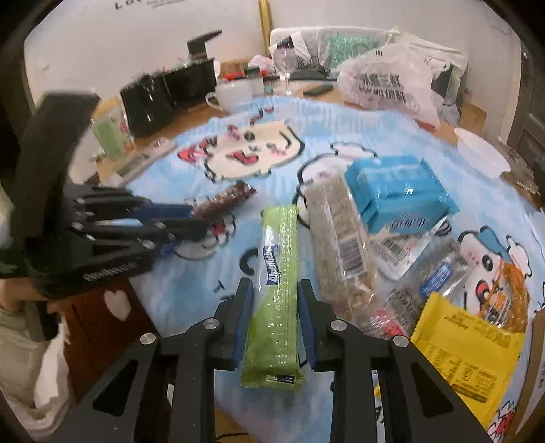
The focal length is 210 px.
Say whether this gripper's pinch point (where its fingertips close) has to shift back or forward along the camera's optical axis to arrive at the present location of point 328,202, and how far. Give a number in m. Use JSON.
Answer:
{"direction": "forward", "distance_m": 0.040}

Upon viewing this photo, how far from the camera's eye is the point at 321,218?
0.547ft

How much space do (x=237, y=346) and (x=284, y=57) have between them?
0.587 meters

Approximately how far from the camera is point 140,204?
0.143 metres

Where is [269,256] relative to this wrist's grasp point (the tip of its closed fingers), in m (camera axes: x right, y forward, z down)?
(-0.002, 0.005, -0.021)

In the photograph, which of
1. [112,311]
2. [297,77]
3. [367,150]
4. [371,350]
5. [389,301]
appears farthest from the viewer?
[297,77]

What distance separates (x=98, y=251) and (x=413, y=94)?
483mm

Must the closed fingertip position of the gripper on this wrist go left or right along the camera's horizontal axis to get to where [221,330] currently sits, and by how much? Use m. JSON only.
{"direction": "left", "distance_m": 0.021}

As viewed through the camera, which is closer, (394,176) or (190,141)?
(394,176)

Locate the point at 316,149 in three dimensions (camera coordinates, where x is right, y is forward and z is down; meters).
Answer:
(0.061, 0.264, -0.113)

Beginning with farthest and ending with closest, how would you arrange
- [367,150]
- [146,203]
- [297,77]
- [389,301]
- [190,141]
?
[297,77] > [190,141] > [367,150] > [146,203] > [389,301]

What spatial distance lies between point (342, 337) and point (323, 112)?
378mm

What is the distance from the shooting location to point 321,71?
1.256 metres

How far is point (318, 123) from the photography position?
0.288 m

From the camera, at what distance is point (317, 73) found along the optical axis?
4.001 feet

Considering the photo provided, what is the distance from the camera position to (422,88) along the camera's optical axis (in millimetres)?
265

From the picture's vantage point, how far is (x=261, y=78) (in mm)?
422

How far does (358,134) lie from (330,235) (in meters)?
0.232

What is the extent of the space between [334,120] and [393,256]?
0.800 feet

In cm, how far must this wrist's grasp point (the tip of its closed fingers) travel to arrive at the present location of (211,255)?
6.7

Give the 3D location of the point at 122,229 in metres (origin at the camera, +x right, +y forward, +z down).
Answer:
(-0.087, 0.101, -0.002)

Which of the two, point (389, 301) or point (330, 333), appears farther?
point (389, 301)

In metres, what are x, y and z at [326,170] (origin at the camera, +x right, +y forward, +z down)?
(0.064, 0.230, -0.072)

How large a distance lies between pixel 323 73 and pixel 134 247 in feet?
5.624

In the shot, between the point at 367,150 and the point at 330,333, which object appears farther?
the point at 367,150

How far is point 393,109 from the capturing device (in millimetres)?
317

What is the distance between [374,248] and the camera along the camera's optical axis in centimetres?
15.5
